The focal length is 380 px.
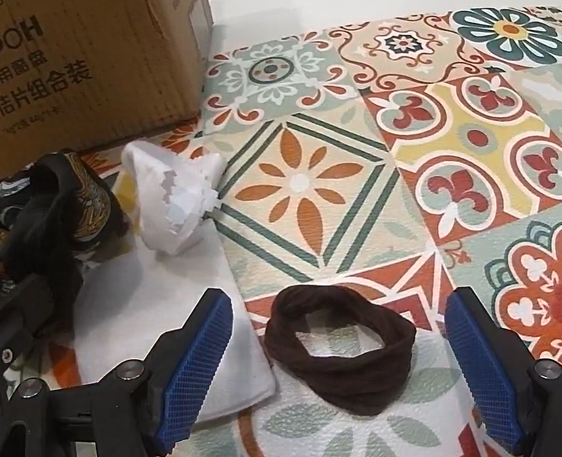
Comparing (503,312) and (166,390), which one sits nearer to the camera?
(166,390)

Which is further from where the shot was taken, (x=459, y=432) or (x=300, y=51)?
(x=300, y=51)

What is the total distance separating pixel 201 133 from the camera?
20.4 cm

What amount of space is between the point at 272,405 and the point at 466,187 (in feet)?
0.390

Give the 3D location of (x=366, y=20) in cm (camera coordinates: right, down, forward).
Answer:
(6.0, -15.5, 24.8)

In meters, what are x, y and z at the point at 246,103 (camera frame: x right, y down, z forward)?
(-0.021, -0.072, 0.212)

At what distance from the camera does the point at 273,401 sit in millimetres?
121

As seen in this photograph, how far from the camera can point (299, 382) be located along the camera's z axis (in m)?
0.123

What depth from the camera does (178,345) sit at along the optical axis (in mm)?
92

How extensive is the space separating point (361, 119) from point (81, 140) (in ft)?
0.545

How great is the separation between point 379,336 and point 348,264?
0.031 meters

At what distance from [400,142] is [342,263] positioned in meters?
0.070

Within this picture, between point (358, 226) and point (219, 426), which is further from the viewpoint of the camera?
point (358, 226)

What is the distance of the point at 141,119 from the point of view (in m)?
0.199

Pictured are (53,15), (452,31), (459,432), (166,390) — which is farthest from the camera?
(452,31)

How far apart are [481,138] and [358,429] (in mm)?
144

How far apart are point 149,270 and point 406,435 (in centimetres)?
11.8

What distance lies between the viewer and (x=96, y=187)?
0.478 feet

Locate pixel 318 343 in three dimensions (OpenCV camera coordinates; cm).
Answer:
(1.2, 4.1, 12.9)

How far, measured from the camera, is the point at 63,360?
0.468 ft

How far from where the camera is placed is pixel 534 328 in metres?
0.112

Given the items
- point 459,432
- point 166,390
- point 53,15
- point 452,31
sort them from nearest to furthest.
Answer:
1. point 166,390
2. point 459,432
3. point 53,15
4. point 452,31

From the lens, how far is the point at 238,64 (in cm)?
24.0
